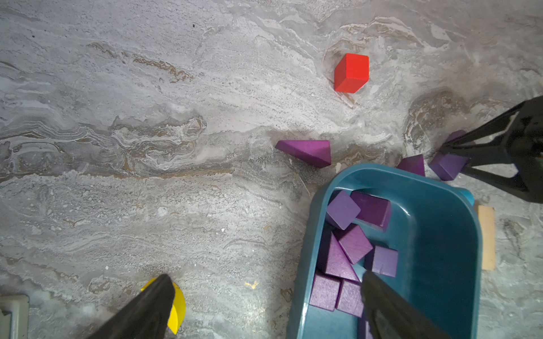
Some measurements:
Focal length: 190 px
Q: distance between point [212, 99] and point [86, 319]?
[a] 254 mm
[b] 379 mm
a

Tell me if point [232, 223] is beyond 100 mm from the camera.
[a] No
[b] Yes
b

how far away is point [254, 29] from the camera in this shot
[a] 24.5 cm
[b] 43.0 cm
a

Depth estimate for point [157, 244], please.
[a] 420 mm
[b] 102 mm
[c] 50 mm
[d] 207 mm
d

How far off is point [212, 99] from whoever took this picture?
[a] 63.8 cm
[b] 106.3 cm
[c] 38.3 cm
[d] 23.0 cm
d

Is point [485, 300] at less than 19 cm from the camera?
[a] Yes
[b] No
b

